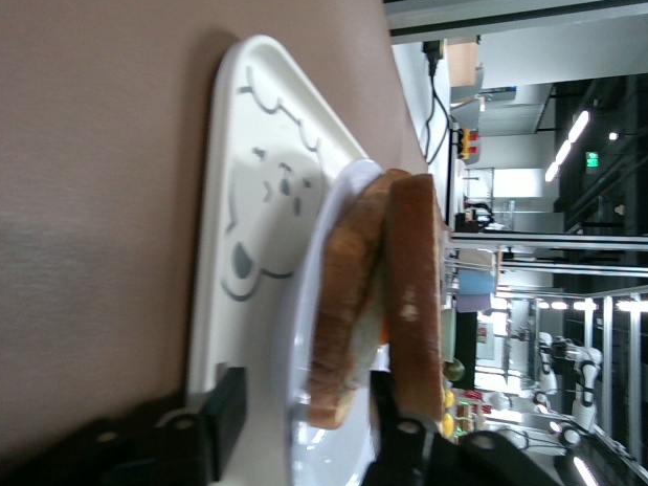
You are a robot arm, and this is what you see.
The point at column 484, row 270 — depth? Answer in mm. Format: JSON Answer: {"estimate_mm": 1230}
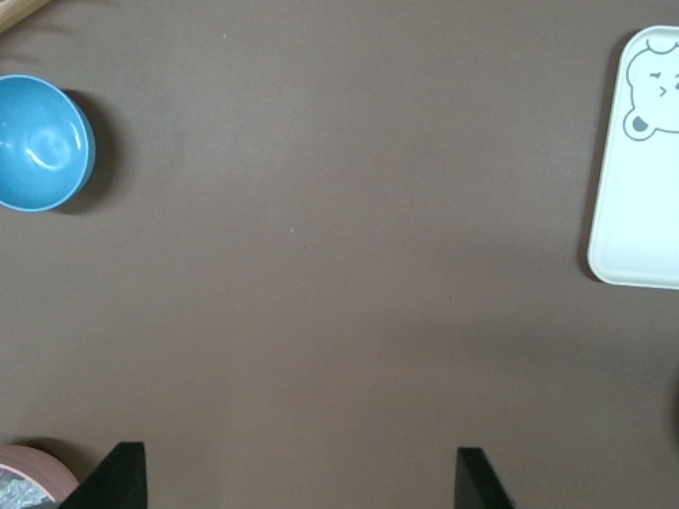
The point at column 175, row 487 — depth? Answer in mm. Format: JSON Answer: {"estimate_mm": 641}
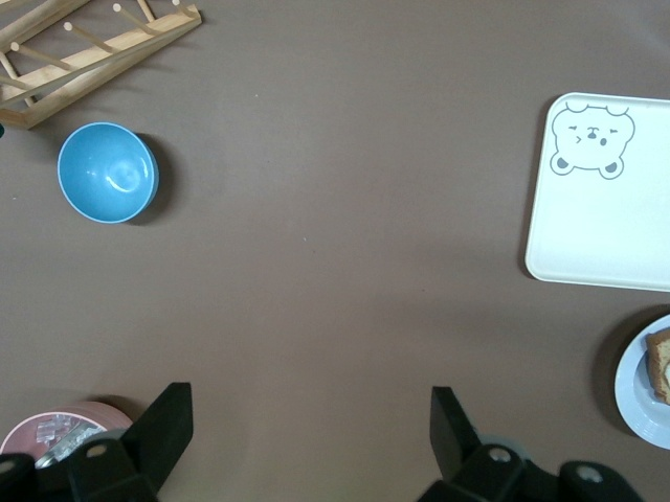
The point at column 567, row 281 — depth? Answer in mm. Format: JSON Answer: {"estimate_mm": 598}
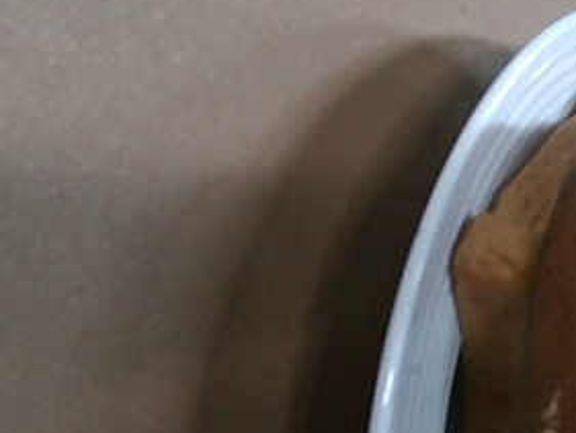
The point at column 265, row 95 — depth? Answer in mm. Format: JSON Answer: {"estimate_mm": 158}
